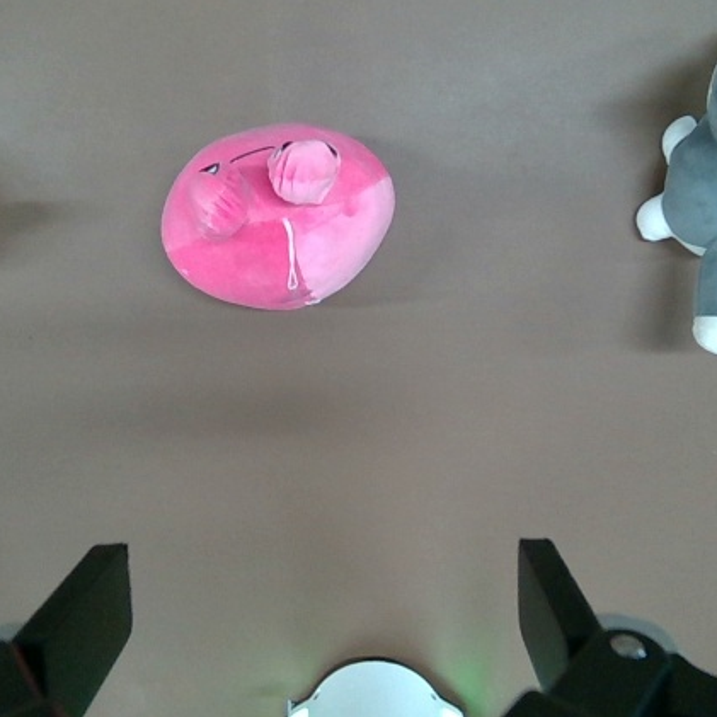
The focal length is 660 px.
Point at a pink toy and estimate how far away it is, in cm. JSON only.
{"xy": [280, 212], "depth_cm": 46.5}
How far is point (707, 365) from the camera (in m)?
0.632
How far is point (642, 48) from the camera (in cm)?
58.0
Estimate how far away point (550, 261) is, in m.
0.619
